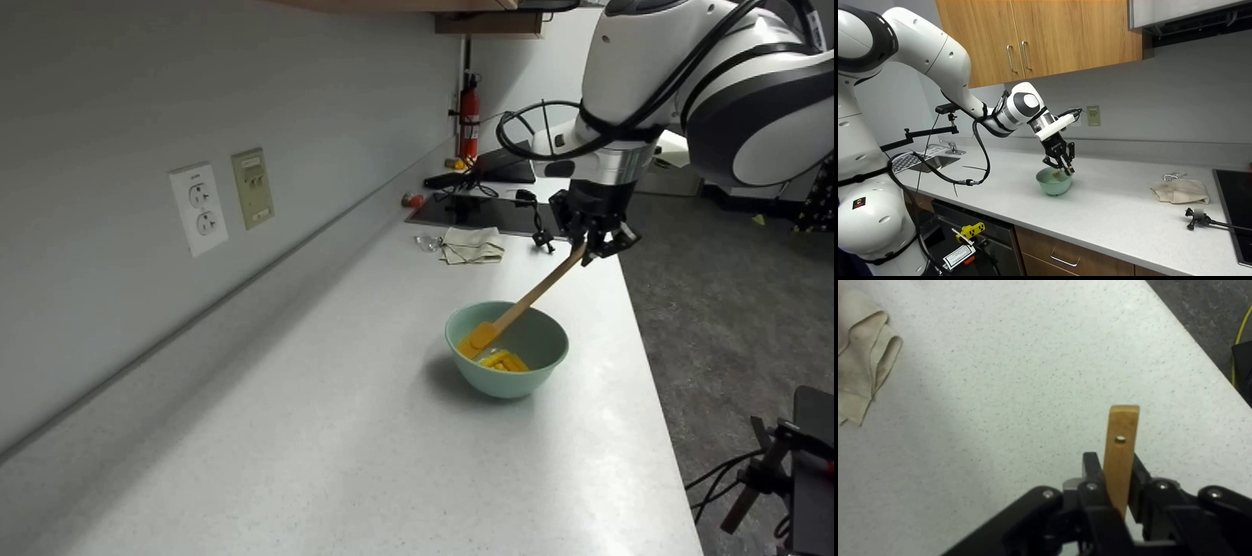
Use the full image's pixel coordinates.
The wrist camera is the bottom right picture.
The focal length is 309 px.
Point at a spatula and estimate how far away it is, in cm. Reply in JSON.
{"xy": [1120, 460], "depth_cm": 13.9}
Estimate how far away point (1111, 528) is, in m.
0.094
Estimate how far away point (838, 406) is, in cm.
40.2
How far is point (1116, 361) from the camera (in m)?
0.317
